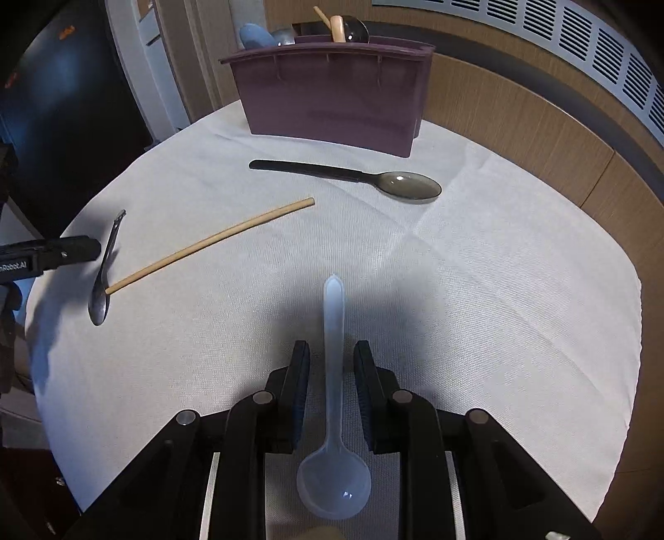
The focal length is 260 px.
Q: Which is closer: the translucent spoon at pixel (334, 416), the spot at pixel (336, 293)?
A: the translucent spoon at pixel (334, 416)
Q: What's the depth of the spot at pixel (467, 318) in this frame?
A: 12.9 centimeters
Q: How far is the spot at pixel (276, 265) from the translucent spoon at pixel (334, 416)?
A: 9.2 centimeters
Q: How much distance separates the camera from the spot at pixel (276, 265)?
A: 15.3 centimeters
